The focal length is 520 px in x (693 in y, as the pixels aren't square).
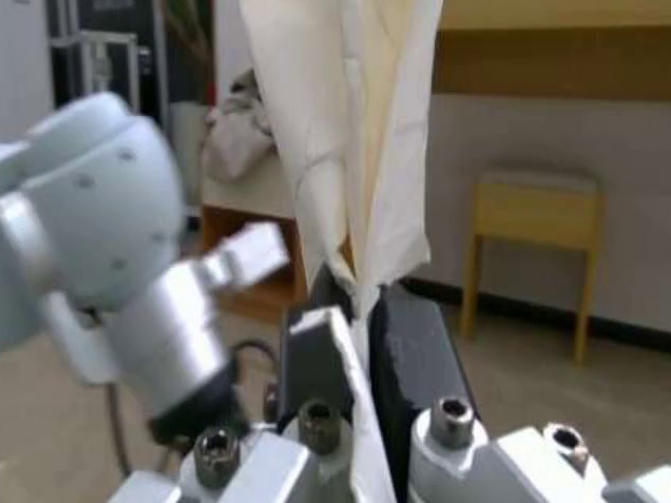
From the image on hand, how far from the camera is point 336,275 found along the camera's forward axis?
12.1cm

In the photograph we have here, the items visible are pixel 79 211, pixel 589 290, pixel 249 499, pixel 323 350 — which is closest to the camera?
pixel 249 499

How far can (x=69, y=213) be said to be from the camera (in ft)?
0.924

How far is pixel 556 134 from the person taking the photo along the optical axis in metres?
1.715

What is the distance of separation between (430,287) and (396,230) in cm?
186.9

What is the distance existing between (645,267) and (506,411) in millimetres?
691

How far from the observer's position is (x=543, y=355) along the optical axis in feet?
5.134

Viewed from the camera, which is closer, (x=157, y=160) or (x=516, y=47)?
(x=157, y=160)

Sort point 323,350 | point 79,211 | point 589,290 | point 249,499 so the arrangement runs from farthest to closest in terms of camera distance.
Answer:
point 589,290
point 79,211
point 323,350
point 249,499

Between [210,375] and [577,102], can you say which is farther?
[577,102]

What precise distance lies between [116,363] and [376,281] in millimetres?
243

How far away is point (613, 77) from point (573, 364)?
626mm

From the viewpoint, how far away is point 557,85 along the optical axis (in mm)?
1638

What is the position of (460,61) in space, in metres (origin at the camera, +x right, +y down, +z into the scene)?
(0.389, -0.447, 1.684)

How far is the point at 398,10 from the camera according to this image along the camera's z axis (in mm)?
118

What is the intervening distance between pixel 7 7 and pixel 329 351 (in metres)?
2.364

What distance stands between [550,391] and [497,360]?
172 mm

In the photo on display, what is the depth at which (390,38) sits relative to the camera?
0.118 metres

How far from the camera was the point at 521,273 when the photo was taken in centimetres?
179.9

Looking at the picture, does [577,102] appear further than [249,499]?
Yes

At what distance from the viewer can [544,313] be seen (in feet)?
5.824

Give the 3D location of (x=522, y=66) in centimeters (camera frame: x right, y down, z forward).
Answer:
(56.2, -41.8, 162.8)

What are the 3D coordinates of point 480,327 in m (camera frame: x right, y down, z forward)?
(0.471, 0.187, 1.721)
